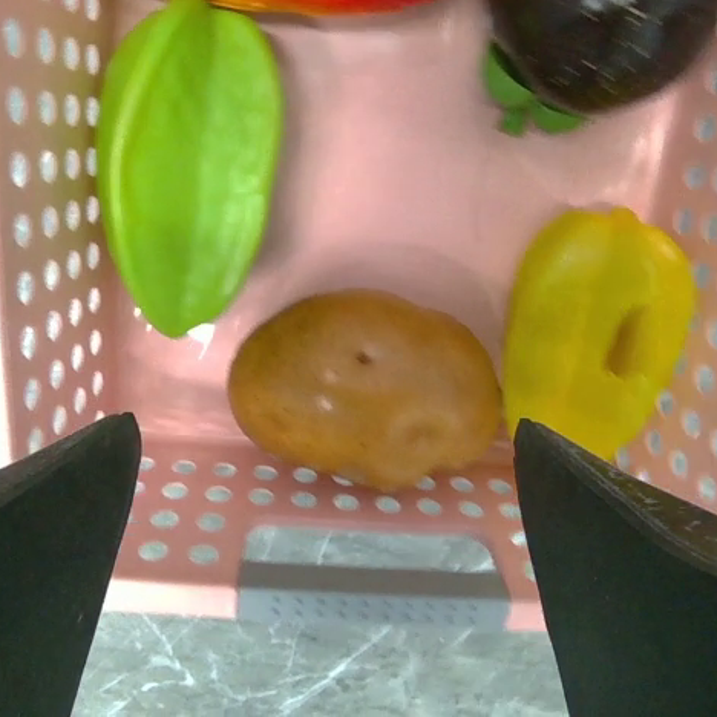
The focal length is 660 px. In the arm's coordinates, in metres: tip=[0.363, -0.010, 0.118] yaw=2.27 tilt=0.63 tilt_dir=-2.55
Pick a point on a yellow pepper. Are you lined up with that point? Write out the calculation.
Yellow pepper: at (604, 291)
Going straight down, the gripper lands at: (319, 363)
Offset right in the picture ≈ 0.085 m
Offset up in the picture ≈ 0.022 m
Picture right, in the arm's axes = (cos(yaw), sin(yaw)) = (cos(2.27), sin(2.27)) = (-0.644, 0.765)
Picture up, in the arm's axes = (-sin(yaw), cos(yaw)) = (-0.765, -0.644)
Move = offset right × picture right + offset up × picture up = 0.085 × (-0.644, 0.765) + 0.022 × (-0.765, -0.644) = (-0.072, 0.051) m
Goal = tip + move = (0.363, -0.010) + (-0.072, 0.051) = (0.291, 0.041) m
Length of the move = √((-0.072)² + 0.051²) = 0.088 m
Lined up (within 0.02 m)? 0.088 ≥ 0.02, so no
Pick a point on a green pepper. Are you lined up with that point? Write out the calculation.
Green pepper: at (189, 127)
Going straight down, the gripper lands at: (319, 363)
Offset right in the picture ≈ -0.036 m
Offset up in the picture ≈ 0.068 m
Picture right, in the arm's axes = (cos(yaw), sin(yaw)) = (cos(2.27), sin(2.27)) = (-0.644, 0.765)
Picture up, in the arm's axes = (-sin(yaw), cos(yaw)) = (-0.765, -0.644)
Move = offset right × picture right + offset up × picture up = -0.036 × (-0.644, 0.765) + 0.068 × (-0.765, -0.644) = (-0.029, -0.071) m
Goal = tip + move = (0.363, -0.010) + (-0.029, -0.071) = (0.334, -0.081) m
Length of the move = √((-0.029)² + (-0.071)²) = 0.077 m
Lined up (within 0.02 m)? 0.077 ≥ 0.02, so no
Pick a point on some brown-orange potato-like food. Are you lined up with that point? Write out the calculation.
Brown-orange potato-like food: at (365, 399)
Going straight down, the gripper lands at: (319, 363)
Offset right in the picture ≈ 0.014 m
Offset up in the picture ≈ -0.011 m
Picture right, in the arm's axes = (cos(yaw), sin(yaw)) = (cos(2.27), sin(2.27)) = (-0.644, 0.765)
Picture up, in the arm's axes = (-sin(yaw), cos(yaw)) = (-0.765, -0.644)
Move = offset right × picture right + offset up × picture up = 0.014 × (-0.644, 0.765) + (-0.011) × (-0.765, -0.644) = (-0.001, 0.018) m
Goal = tip + move = (0.363, -0.010) + (-0.001, 0.018) = (0.362, 0.008) m
Length of the move = √((-0.001)² + 0.018²) = 0.018 m
Lined up (within 0.02 m)? 0.018 < 0.02, so yes
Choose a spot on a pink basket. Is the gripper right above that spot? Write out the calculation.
Pink basket: at (419, 196)
Going straight down, the gripper lands at: (319, 363)
Offset right in the picture ≈ 0.036 m
Offset up in the picture ≈ 0.048 m
Picture right, in the arm's axes = (cos(yaw), sin(yaw)) = (cos(2.27), sin(2.27)) = (-0.644, 0.765)
Picture up, in the arm's axes = (-sin(yaw), cos(yaw)) = (-0.765, -0.644)
Move = offset right × picture right + offset up × picture up = 0.036 × (-0.644, 0.765) + 0.048 × (-0.765, -0.644) = (-0.060, -0.003) m
Goal = tip + move = (0.363, -0.010) + (-0.060, -0.003) = (0.303, -0.013) m
Length of the move = √((-0.060)² + (-0.003)²) = 0.060 m
Lined up (within 0.02 m)? 0.060 ≥ 0.02, so no
